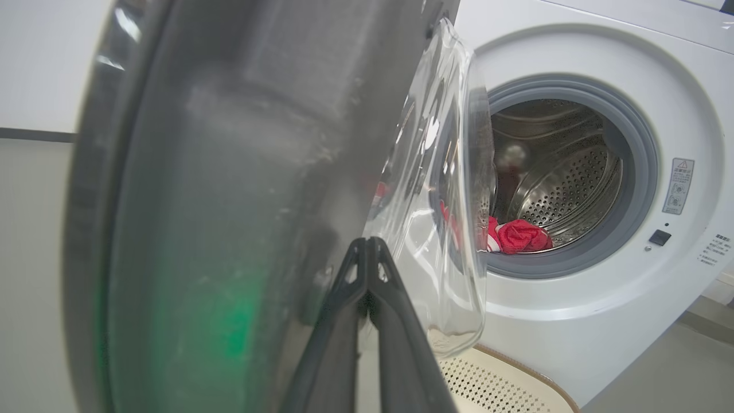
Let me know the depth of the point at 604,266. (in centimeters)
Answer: About 46.6 cm
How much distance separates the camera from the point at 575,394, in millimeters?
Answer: About 550 mm
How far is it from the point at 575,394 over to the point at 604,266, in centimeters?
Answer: About 28.9 cm
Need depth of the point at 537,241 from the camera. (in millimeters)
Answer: About 560 mm
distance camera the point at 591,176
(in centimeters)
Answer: About 72.9 cm
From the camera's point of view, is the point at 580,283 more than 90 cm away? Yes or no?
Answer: No
